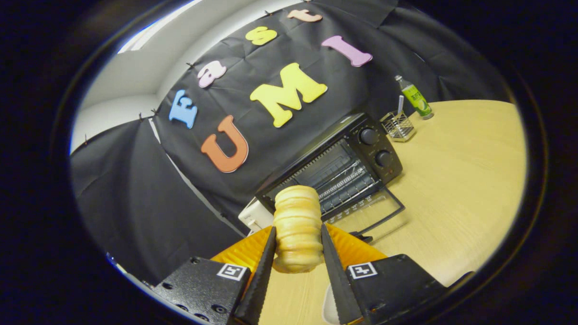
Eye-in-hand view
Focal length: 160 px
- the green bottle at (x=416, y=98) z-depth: 356 mm
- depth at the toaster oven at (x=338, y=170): 525 mm
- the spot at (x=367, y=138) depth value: 281 mm
